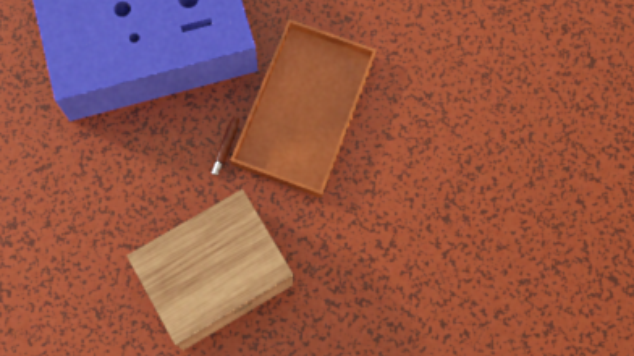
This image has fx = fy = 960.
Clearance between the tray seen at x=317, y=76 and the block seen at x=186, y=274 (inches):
1
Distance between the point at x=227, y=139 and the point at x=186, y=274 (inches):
5
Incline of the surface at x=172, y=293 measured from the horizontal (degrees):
0
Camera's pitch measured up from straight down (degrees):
14
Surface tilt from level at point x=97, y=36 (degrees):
0
